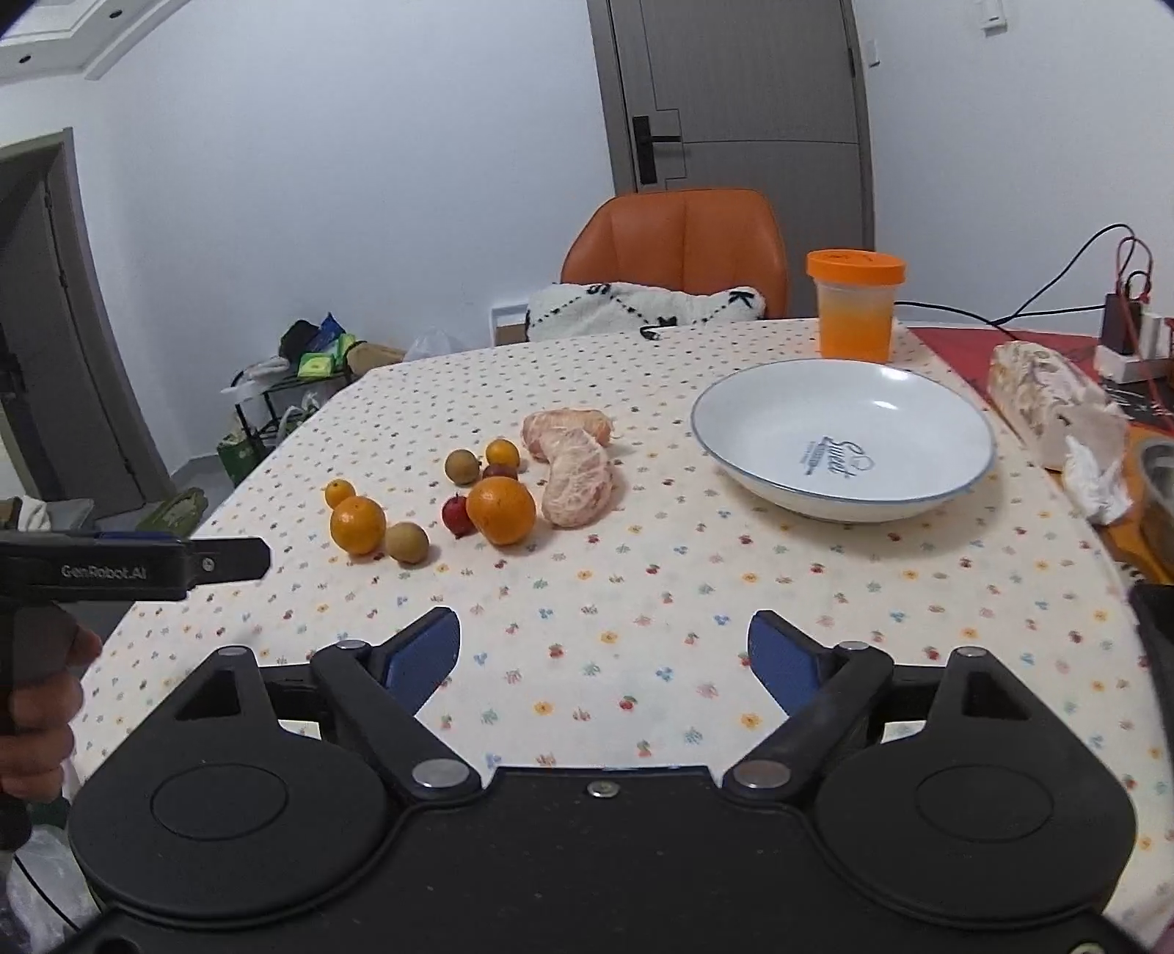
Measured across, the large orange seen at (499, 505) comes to 4 centimeters.
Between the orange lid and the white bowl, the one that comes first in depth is the white bowl.
